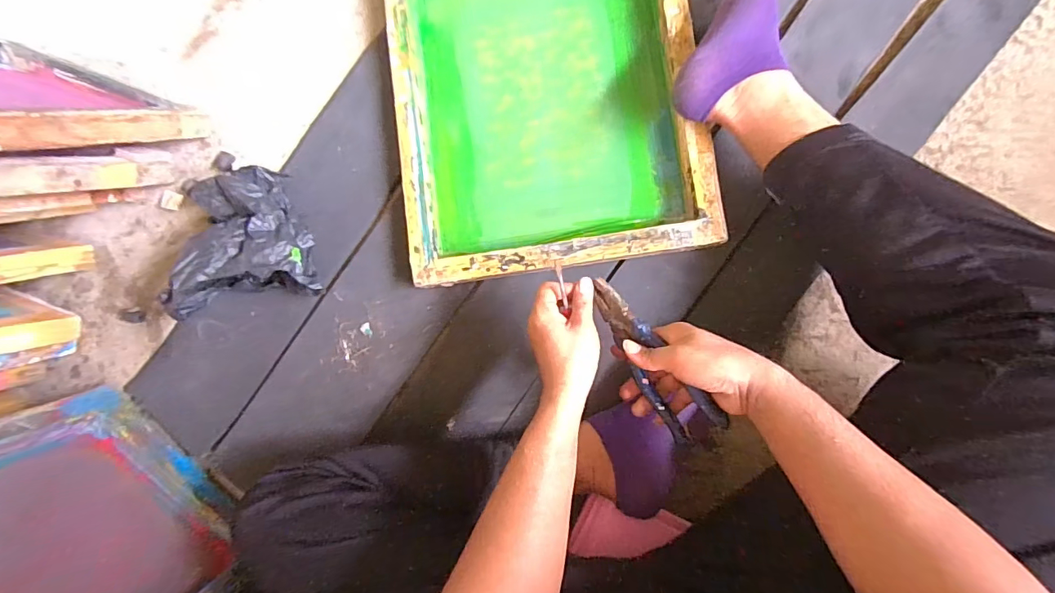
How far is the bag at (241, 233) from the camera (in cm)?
65.0
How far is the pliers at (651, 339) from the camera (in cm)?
50.2
